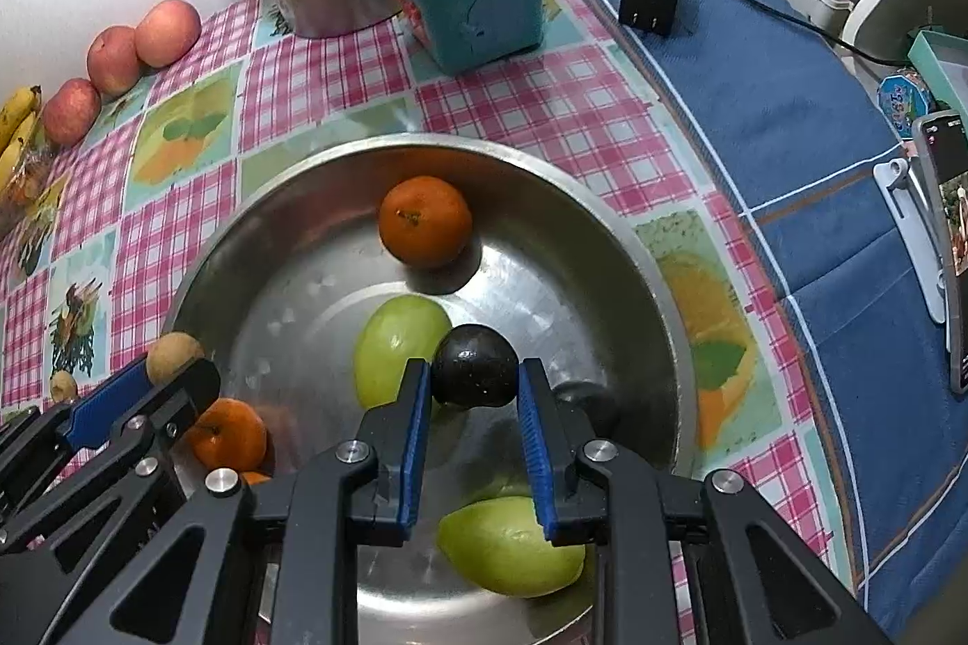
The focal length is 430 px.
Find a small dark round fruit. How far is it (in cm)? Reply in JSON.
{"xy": [475, 365], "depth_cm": 11.6}
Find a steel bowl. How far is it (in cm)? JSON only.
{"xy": [611, 229], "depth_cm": 15.6}
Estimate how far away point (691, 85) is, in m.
0.218
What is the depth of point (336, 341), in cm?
19.0
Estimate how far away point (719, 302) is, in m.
0.169
